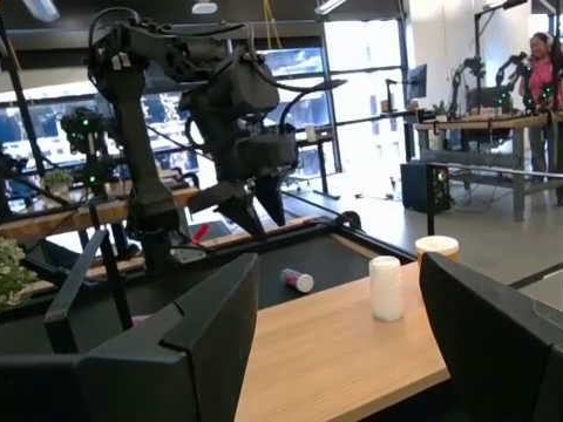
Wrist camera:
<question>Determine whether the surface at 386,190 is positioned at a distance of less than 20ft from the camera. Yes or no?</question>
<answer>Yes</answer>
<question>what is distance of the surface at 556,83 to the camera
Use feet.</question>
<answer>8.2ft</answer>
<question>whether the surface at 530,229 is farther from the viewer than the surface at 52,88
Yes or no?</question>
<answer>No</answer>
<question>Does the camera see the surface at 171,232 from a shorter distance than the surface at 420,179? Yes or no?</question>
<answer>Yes</answer>
